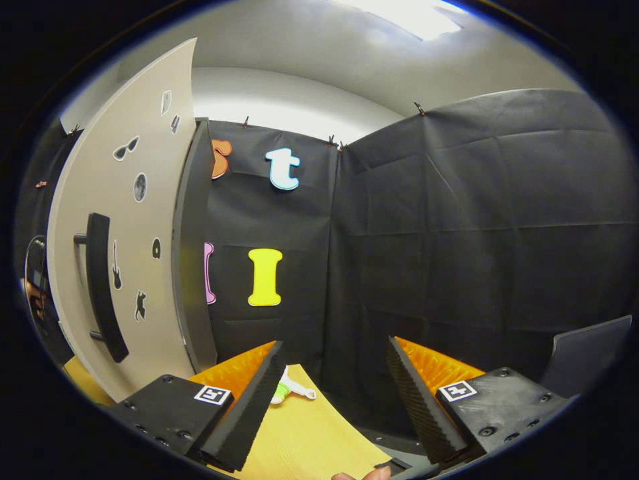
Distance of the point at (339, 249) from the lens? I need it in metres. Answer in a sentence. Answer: The image puts the point at (339, 249) at a depth of 0.232 meters.
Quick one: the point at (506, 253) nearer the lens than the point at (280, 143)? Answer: Yes
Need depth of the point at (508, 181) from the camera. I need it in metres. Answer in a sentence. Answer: The range from the camera to the point at (508, 181) is 0.088 meters.
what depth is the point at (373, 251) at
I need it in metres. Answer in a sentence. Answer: The distance between the lens and the point at (373, 251) is 0.190 meters.
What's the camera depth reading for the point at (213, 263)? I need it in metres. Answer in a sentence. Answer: In camera coordinates, the point at (213, 263) has a depth of 0.181 meters.
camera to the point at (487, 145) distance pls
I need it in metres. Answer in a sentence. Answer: From the viewpoint of this photo, the point at (487, 145) is 0.097 meters away.
